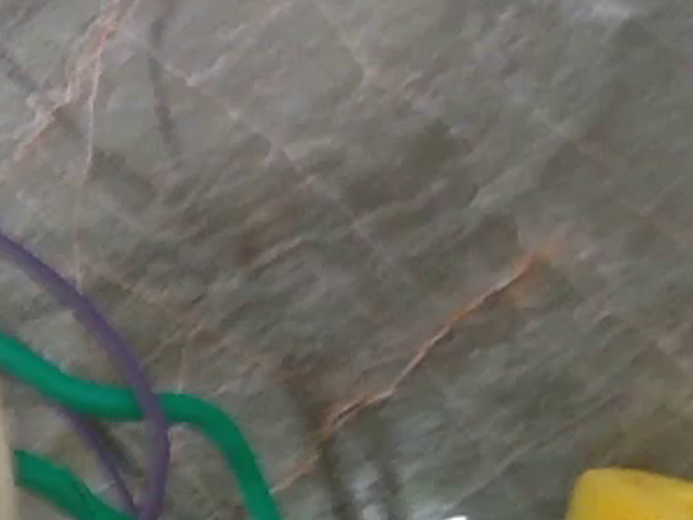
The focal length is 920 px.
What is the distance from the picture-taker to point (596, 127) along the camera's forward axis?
8.8cm

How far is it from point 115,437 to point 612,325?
57 mm

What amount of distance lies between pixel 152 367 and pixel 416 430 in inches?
1.20

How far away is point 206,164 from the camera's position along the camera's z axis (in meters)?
0.097

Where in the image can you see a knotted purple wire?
[148, 392]

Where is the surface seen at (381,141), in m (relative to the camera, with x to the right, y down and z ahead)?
(0.003, -0.012, 0.093)

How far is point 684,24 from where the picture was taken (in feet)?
0.275

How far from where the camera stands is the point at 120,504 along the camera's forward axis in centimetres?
11.2

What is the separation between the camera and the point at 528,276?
93 millimetres

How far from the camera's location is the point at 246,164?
96 mm

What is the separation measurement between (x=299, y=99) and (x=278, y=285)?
2.0 centimetres

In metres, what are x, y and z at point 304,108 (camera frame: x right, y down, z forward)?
(-0.004, -0.016, 0.093)

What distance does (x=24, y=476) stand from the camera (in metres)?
0.112

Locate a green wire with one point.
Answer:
(85,509)

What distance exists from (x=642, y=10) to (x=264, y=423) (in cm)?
5.8

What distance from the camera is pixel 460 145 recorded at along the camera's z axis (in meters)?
0.091
